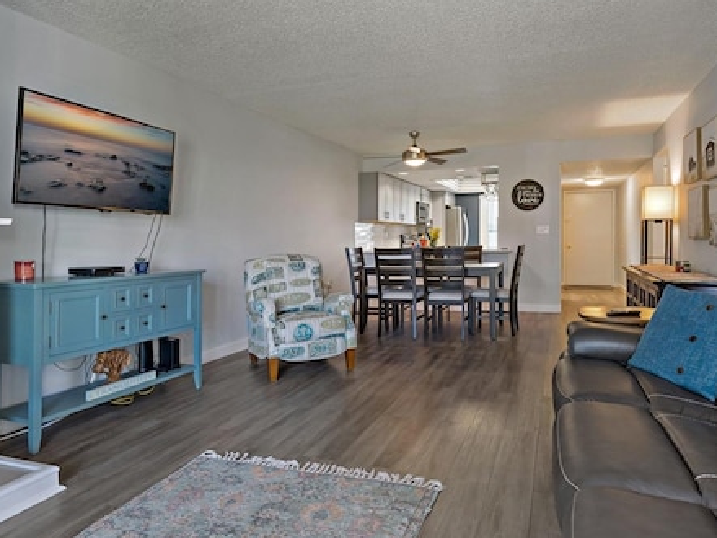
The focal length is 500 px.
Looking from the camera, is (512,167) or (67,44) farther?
(512,167)

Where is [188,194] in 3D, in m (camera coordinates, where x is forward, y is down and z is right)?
(4.34, -0.64, -1.43)

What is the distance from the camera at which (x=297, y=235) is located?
5.97 metres

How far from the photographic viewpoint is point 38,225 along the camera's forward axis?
324 cm

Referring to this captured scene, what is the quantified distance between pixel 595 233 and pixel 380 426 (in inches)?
351

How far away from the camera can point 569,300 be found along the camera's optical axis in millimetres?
7961

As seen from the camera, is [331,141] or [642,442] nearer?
[642,442]

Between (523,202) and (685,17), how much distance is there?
4158 mm

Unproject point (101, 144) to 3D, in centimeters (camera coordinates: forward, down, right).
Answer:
(335, -82, -165)

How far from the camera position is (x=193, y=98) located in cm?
438

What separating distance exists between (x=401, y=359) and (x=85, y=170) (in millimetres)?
2769

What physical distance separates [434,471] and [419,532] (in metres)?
0.48

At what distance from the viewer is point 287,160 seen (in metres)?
5.77

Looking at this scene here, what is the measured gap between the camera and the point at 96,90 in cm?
357

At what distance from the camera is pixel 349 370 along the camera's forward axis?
403 centimetres

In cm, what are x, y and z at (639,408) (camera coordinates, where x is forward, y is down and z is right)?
(170, 50, 100)

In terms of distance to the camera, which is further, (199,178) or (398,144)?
(398,144)

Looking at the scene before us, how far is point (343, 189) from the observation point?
7.18 m

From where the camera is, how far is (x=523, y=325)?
594cm

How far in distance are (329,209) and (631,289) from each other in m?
3.93

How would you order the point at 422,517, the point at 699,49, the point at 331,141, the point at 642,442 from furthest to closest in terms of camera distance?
the point at 331,141
the point at 699,49
the point at 422,517
the point at 642,442

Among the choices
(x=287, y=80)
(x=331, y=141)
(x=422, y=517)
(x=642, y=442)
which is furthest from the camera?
(x=331, y=141)

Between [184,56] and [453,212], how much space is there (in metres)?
8.27
